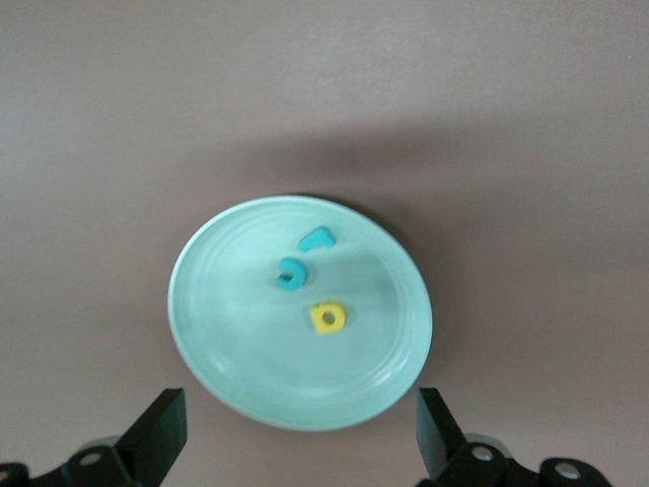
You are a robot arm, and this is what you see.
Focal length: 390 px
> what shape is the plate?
round
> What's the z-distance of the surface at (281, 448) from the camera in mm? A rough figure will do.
Approximately 371 mm.
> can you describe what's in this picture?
a mint green plate holding two blue pieces and one yellow piece sits on a plain greyish-beige surface, with two black gripper fingers at the bottom edge.
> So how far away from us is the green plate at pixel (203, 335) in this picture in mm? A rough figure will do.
Approximately 312 mm.
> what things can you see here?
a plate, three small letter-like pieces, gripper fingers
